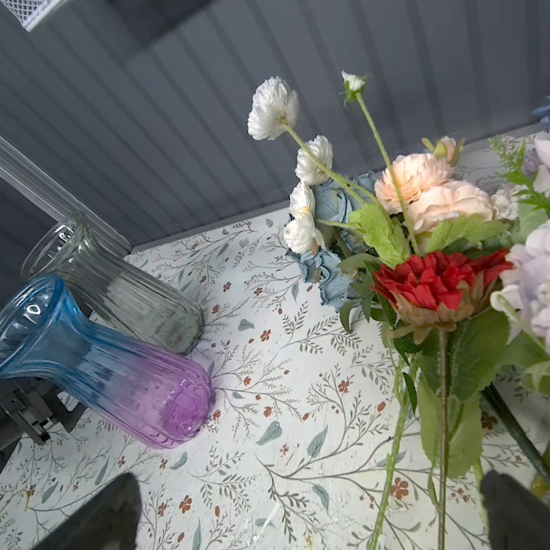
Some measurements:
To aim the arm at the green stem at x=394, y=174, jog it 7.7 cm to the right and 3.4 cm up.
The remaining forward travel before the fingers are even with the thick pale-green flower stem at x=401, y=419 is 14.5 cm.
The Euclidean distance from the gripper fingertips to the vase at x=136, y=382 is 36.6 cm.
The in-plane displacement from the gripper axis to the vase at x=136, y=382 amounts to 19.7 cm to the left and 17.7 cm down.
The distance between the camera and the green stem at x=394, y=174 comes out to 32.3 cm.
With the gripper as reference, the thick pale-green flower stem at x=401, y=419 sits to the right.
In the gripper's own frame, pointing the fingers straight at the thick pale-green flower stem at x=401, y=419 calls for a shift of 7.1 cm to the right and 12.2 cm down.
